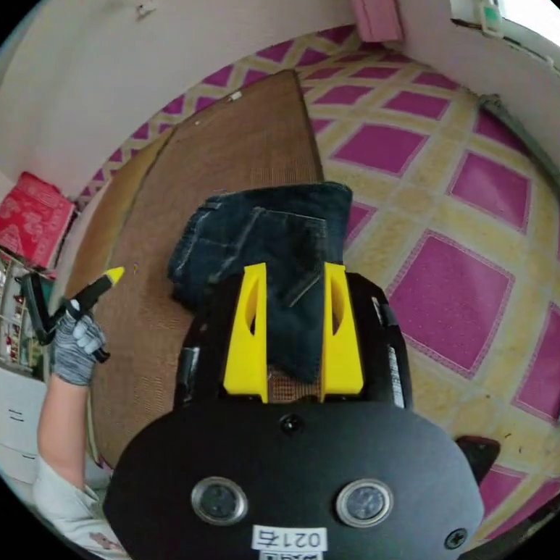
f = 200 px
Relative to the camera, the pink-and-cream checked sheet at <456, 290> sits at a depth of 11.6 inches.
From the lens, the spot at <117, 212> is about 44.4 inches away.
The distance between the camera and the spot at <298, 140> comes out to 24.0 inches.
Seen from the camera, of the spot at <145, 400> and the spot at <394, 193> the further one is the spot at <145, 400>.
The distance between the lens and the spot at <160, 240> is 28.6 inches.
